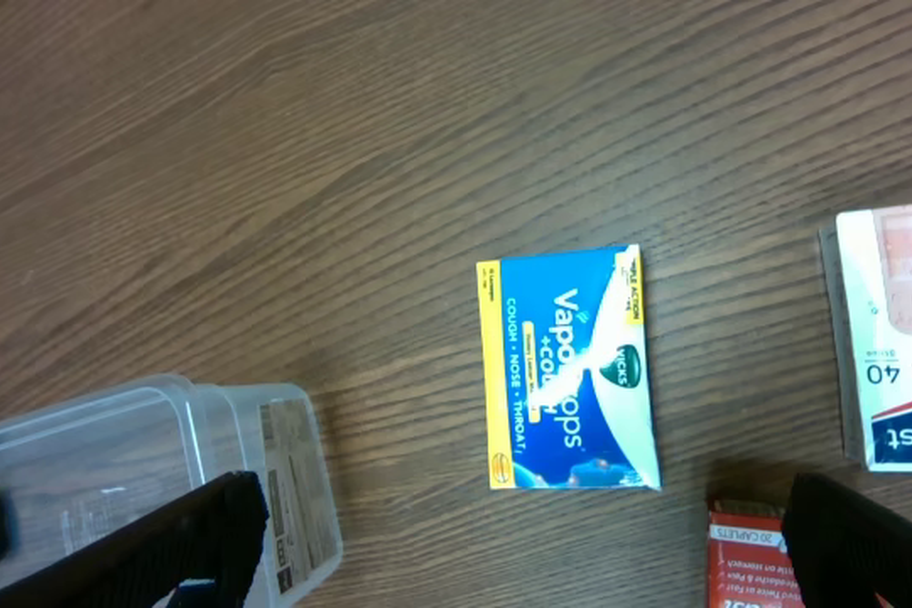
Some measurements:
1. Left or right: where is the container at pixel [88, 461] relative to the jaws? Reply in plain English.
Left, as far as I can tell.
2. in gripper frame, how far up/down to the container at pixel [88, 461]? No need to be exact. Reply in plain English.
You'd move 182mm down.
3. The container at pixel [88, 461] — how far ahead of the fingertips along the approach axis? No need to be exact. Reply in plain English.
Approximately 217mm.
